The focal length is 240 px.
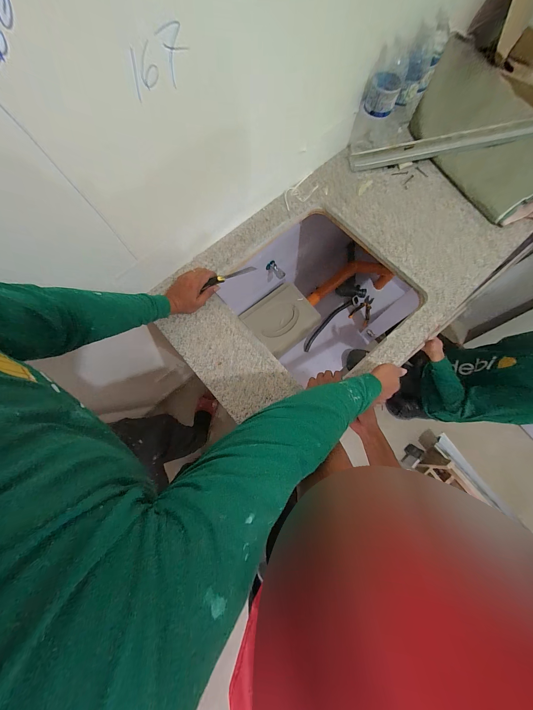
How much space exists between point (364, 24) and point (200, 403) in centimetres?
145.4

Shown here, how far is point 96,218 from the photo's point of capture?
0.44 m

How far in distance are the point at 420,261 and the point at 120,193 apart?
28.84 inches

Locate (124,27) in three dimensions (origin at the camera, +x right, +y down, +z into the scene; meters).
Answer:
(-0.180, -0.415, 0.307)

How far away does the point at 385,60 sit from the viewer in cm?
55.9

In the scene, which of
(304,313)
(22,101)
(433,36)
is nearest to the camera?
(22,101)

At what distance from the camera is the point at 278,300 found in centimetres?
113.5

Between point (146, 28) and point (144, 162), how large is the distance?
0.512 feet

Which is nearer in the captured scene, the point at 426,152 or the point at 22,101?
the point at 22,101

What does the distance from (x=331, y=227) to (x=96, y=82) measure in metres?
0.88

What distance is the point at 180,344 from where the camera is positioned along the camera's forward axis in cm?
62.7

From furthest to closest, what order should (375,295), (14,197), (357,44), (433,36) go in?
(375,295), (433,36), (357,44), (14,197)

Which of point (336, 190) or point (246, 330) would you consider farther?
point (336, 190)

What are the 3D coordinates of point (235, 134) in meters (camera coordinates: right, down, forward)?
(-0.063, -0.456, 0.501)

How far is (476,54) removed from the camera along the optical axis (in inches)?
29.27

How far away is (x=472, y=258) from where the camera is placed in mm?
677

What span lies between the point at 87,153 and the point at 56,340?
0.967 ft

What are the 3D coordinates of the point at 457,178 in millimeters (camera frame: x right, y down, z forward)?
(567, -525, 720)

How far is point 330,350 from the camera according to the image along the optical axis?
135.8 cm

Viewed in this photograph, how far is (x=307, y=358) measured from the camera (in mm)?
1364

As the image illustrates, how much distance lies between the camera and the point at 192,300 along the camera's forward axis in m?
0.60

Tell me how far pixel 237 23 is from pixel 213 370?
22.25 inches

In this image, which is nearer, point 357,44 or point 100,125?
point 100,125
